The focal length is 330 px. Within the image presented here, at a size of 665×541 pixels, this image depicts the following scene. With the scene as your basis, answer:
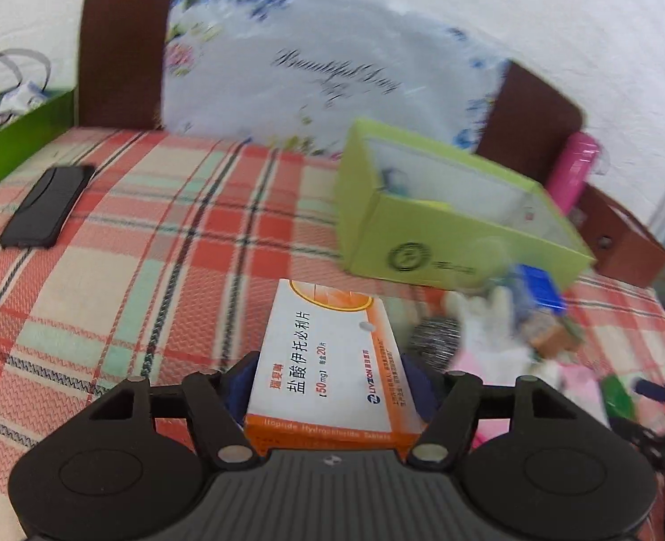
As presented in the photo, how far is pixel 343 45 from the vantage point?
14.43 inches

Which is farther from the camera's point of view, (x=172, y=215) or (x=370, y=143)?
(x=370, y=143)

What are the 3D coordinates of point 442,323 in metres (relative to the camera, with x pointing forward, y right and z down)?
(0.219, 0.076, 0.037)

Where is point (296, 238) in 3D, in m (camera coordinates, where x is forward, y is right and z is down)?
(0.309, -0.033, -0.030)

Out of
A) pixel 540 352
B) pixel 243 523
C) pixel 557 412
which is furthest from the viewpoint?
pixel 540 352

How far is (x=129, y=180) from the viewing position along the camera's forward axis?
1.017ft

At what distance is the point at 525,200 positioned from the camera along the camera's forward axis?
41.6 cm

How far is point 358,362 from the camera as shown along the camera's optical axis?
132 mm

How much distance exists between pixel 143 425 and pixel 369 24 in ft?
1.539

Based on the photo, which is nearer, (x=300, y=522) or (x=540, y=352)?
(x=300, y=522)

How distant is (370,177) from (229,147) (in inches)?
10.01

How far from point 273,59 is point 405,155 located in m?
0.220

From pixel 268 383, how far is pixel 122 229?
0.770 feet

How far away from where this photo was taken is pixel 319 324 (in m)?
0.150

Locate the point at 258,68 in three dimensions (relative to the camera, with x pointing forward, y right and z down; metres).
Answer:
(0.379, -0.099, -0.273)

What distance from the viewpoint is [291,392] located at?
11.1 centimetres

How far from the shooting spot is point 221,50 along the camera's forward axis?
35.4 centimetres

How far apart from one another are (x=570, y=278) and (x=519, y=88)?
0.311 meters

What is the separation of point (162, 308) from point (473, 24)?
533mm

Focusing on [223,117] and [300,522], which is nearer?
[300,522]

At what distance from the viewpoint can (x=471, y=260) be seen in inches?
11.13

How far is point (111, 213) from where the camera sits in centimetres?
26.7

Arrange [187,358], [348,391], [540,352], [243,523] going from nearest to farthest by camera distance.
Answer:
1. [243,523]
2. [348,391]
3. [187,358]
4. [540,352]
